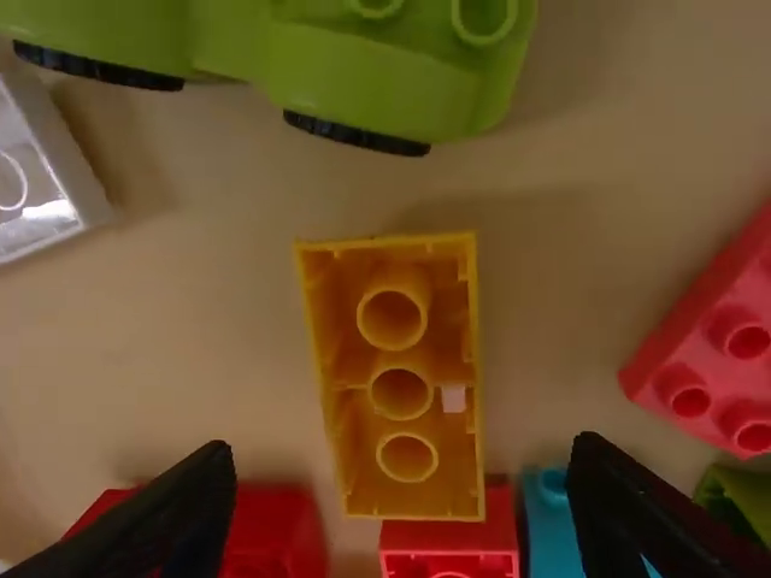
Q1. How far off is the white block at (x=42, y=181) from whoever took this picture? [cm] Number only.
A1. 10.4

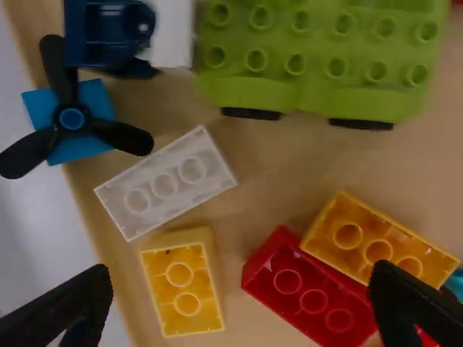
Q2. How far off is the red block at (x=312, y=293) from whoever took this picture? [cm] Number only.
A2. 13.8

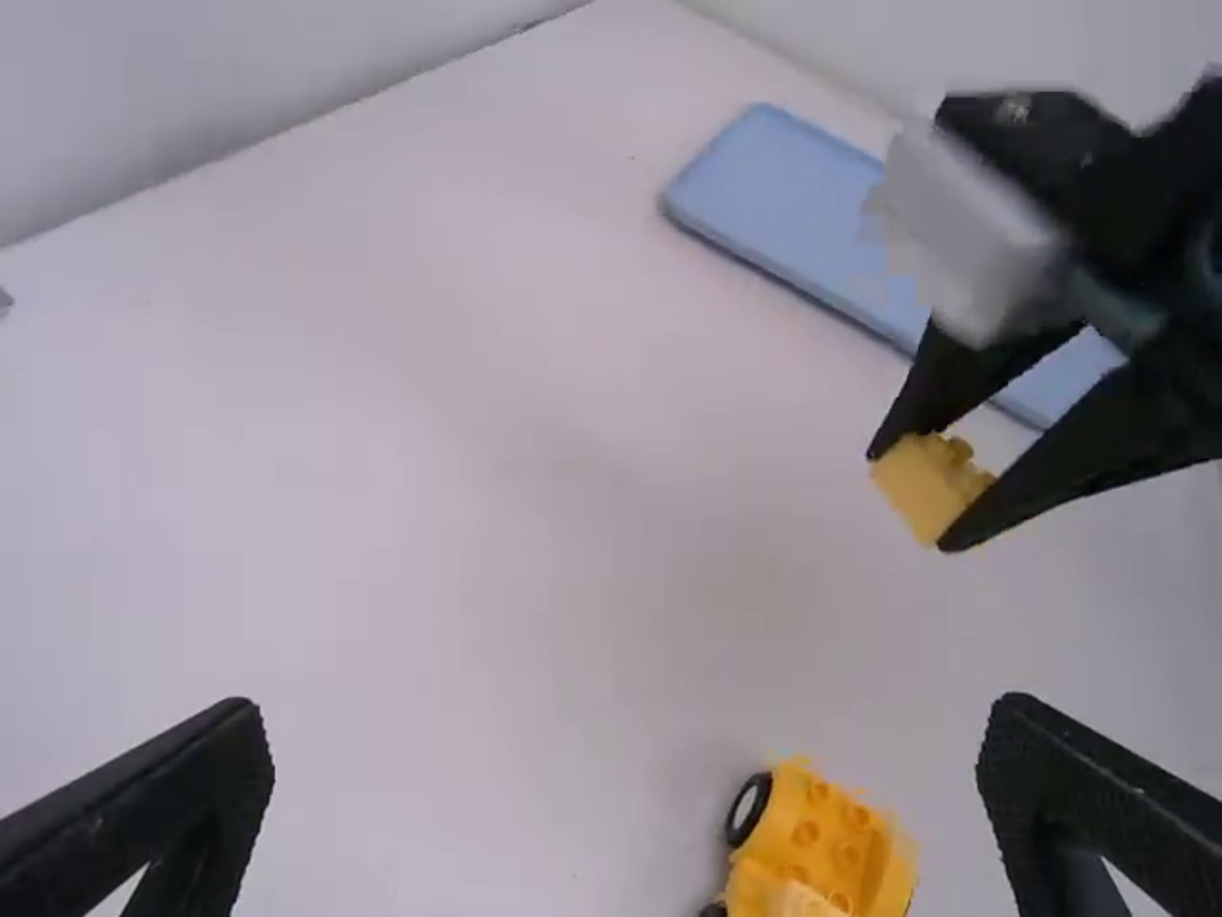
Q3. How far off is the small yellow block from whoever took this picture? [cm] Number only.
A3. 23.3

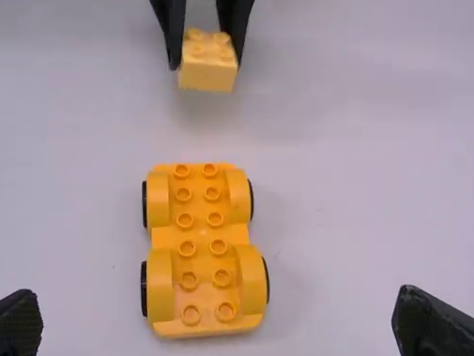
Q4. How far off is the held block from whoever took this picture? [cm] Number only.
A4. 21.0

